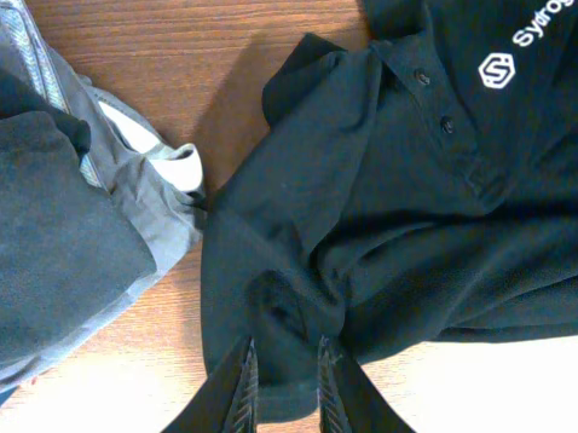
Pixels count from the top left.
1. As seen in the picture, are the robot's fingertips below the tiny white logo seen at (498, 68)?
Yes.
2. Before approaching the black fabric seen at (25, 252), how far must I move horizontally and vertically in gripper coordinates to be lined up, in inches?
Left: 5.0 inches, then down: 1.0 inches.
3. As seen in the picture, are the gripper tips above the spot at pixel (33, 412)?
Yes.
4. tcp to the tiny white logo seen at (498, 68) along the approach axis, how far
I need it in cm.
About 21.5 centimetres.
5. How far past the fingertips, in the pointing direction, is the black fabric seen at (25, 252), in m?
About 0.089 metres.
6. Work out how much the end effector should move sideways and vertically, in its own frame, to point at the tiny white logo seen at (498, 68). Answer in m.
Right: 0.142 metres, then up: 0.045 metres.
